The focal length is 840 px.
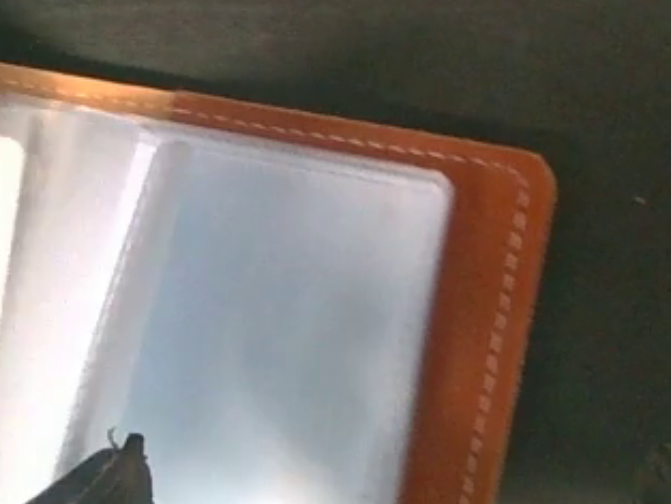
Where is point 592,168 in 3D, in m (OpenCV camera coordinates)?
(0.039, -0.013, 0.125)

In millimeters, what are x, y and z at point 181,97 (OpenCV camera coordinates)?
(-24, -24, 131)

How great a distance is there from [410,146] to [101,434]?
0.067m

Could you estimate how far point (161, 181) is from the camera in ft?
0.438

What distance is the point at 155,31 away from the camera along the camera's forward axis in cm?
13.4

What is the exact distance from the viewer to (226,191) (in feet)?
0.435

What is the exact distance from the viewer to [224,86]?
0.133m

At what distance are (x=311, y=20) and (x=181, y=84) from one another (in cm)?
2.3

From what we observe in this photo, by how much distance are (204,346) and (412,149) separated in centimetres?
4.5

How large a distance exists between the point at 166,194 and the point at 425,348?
1.86 inches

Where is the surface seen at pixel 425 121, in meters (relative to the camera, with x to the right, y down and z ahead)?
(0.014, -0.020, 0.129)

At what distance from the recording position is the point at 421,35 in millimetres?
127

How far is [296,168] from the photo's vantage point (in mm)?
131

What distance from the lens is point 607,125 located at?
12.4 cm

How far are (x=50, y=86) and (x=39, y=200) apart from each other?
18mm

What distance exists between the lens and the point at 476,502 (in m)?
0.130

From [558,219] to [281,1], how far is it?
5.5 centimetres

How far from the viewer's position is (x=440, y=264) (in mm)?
128
